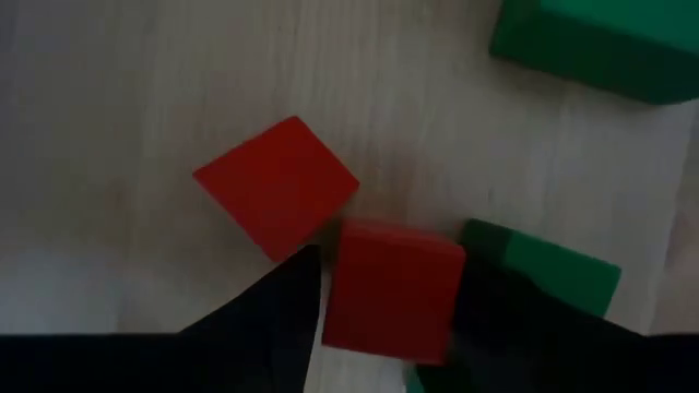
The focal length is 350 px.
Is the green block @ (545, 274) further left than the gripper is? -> nope
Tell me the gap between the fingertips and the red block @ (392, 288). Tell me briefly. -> About 1.0 inches.
